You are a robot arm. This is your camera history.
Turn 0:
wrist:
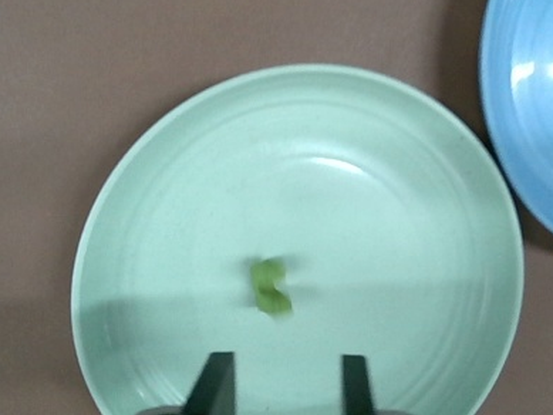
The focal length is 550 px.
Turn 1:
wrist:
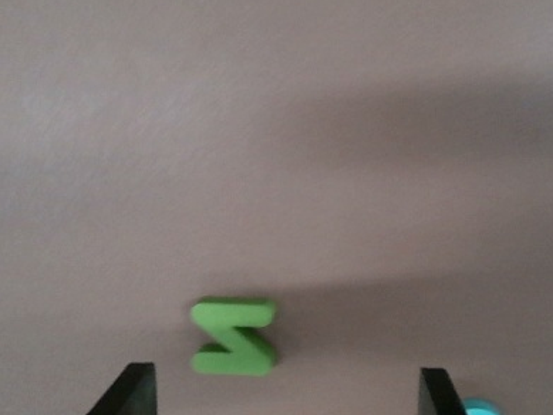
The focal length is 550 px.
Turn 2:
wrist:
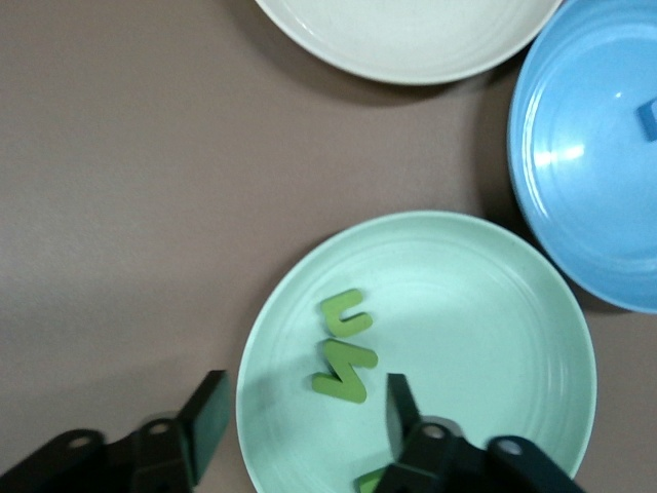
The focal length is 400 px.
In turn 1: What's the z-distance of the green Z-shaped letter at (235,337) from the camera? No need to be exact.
22 cm

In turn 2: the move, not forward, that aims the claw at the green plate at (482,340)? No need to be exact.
right 10 cm, then up 1 cm

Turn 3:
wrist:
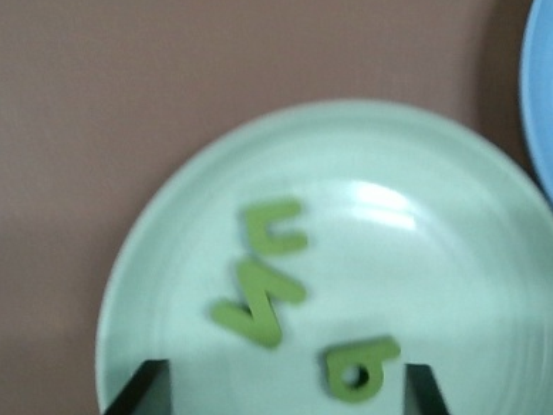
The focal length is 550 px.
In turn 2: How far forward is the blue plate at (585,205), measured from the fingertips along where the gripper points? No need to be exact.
8 cm

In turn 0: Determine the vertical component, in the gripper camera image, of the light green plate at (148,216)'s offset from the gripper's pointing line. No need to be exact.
up 5 cm

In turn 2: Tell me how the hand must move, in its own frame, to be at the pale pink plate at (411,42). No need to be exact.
right 5 cm, then up 17 cm, then forward 7 cm

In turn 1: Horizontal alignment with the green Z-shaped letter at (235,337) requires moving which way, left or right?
left

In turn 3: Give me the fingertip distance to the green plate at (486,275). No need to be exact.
11 cm

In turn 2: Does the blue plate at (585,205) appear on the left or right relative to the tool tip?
right

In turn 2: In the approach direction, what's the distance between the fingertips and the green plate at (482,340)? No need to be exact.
6 cm

